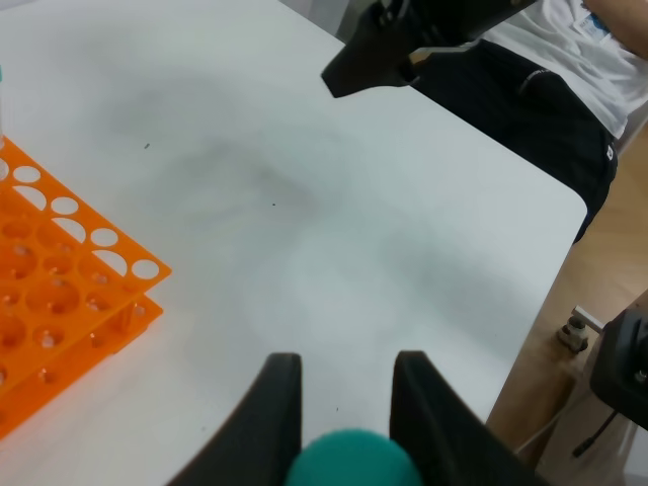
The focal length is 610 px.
Of the point at 582,293 and the point at 53,459, the one with the larger depth is the point at 582,293.
The estimated distance from the point at 582,293 to the point at 303,305 is 138.0 centimetres.
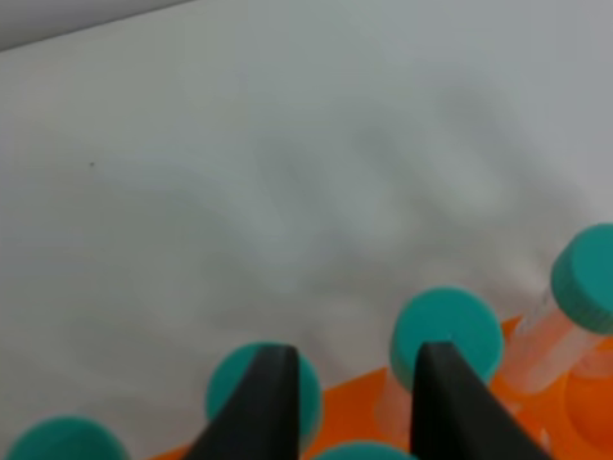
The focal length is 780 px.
The estimated distance from the point at 7,338 to the point at 354,306 is 13.5 centimetres.
